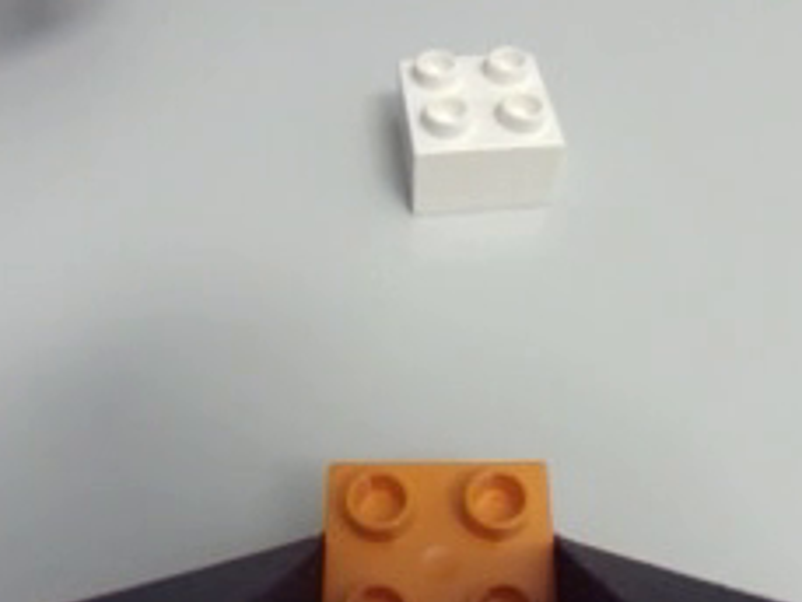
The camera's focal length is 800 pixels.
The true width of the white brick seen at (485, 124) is three centimetres.
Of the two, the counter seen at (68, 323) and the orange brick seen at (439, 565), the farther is the counter.
